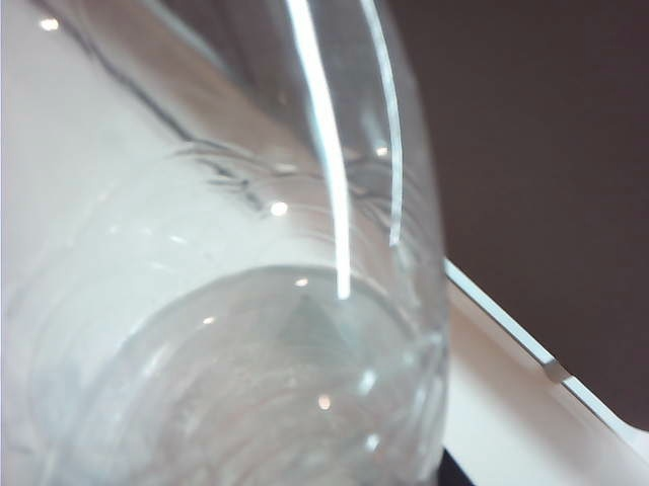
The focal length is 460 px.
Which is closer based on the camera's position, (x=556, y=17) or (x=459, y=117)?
(x=556, y=17)

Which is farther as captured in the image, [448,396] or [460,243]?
[460,243]

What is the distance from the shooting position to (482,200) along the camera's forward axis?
0.425 m

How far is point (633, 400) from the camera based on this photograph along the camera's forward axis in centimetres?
42.7

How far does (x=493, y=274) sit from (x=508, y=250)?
31 mm

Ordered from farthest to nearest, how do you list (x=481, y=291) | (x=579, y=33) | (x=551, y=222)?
1. (x=481, y=291)
2. (x=551, y=222)
3. (x=579, y=33)

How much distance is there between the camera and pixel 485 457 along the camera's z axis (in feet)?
1.141

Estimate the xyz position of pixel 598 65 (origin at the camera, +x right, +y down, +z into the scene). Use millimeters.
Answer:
(195, -128, 336)

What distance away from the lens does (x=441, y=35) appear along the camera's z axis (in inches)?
15.18

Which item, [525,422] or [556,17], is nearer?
[556,17]

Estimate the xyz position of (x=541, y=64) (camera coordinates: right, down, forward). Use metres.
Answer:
(0.161, -0.136, 0.355)

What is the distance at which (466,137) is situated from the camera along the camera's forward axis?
409 mm

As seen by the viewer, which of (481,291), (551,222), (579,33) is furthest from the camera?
(481,291)

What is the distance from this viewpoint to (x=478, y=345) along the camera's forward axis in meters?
0.437

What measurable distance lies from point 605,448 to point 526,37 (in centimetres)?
38.2

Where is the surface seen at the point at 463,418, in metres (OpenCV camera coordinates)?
(0.104, 0.139, 0.362)

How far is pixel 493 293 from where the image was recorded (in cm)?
45.9

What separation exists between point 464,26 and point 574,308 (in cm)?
26.4

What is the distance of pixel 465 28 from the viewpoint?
37.4 centimetres

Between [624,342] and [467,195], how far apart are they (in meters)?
0.187

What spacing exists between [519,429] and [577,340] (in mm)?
106

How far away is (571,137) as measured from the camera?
0.365m

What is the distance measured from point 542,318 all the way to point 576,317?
1.18 inches
